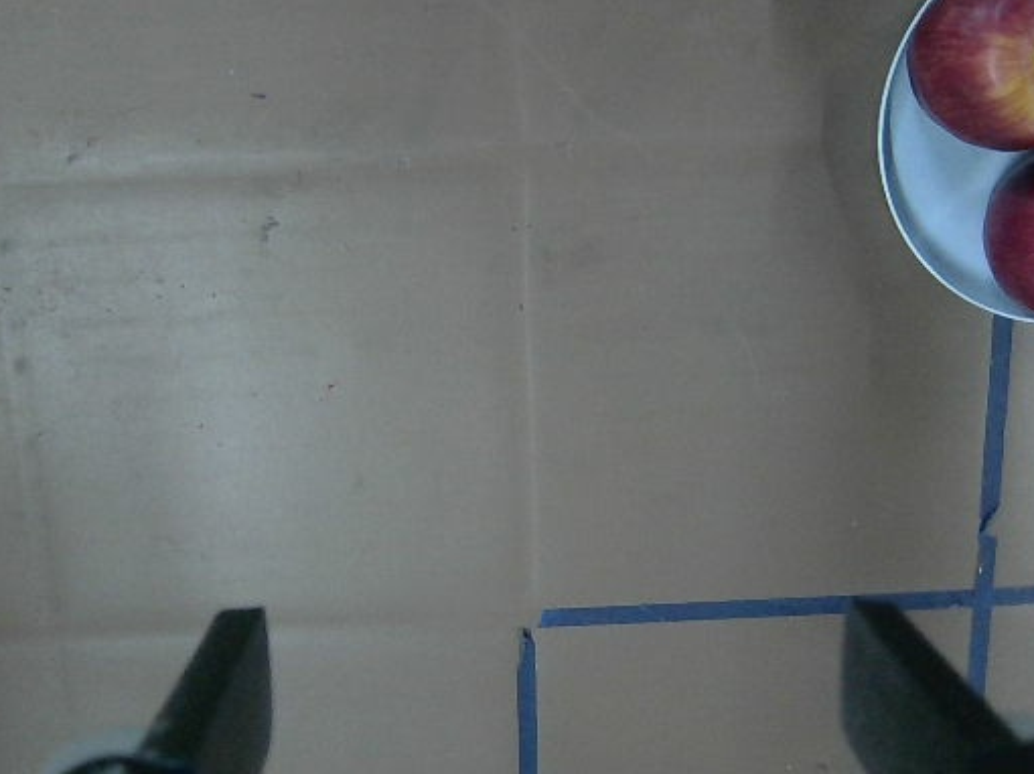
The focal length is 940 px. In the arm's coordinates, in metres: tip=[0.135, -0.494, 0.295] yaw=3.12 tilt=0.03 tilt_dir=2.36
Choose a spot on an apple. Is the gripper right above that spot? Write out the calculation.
Apple: pixel (1018, 45)
Spot straight below the gripper: (499, 336)
Gap right in the picture ≈ 0.202 m
Gap up in the picture ≈ 0.123 m
Picture right, in the arm's axes = (cos(yaw), sin(yaw)) = (cos(3.12), sin(3.12)) = (-1.000, 0.022)
Picture up, in the arm's axes = (-sin(yaw), cos(yaw)) = (-0.022, -1.000)
Move = gap right * picture right + gap up * picture up = 0.202 * (-1.000, 0.022) + 0.123 * (-0.022, -1.000) = (-0.205, -0.119) m
Target = tip + move = (0.135, -0.494) + (-0.205, -0.119) = (-0.070, -0.613) m
Distance to move = sqrt((-0.205)^2 + (-0.119)^2) = 0.237 m
Lined up (within 0.02 m)? 0.237 >= 0.02, so no
